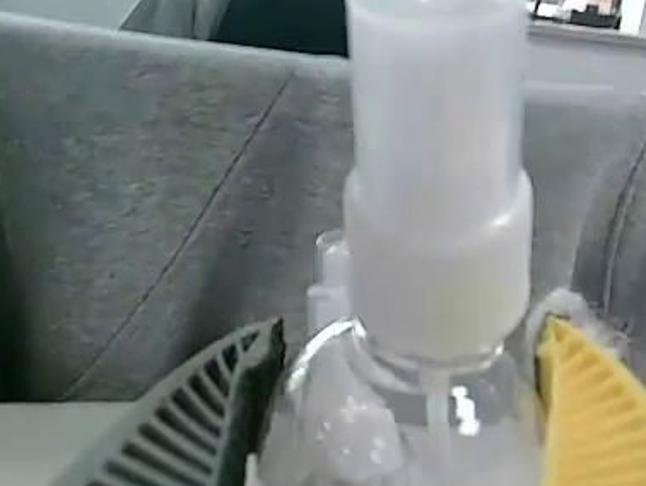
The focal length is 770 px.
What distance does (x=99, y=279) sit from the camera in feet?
1.445

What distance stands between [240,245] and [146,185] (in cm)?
6.0

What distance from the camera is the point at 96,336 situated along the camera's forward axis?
452mm

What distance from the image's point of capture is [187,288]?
0.443 metres

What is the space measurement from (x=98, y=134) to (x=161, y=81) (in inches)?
1.78

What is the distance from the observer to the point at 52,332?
45.5 centimetres

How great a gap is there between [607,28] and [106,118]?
261.0 cm

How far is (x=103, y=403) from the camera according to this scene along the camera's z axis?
0.453 metres

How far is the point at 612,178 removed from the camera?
1.444ft

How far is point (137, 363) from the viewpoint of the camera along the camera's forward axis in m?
0.457

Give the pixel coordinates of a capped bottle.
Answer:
(434, 178)

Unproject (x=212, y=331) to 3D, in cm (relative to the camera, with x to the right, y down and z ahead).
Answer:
(-6.3, 5.0, 45.5)

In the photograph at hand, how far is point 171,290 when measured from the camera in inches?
17.44

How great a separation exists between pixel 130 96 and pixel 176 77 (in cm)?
2.7

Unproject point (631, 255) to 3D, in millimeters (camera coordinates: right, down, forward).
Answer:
(188, 8, 463)
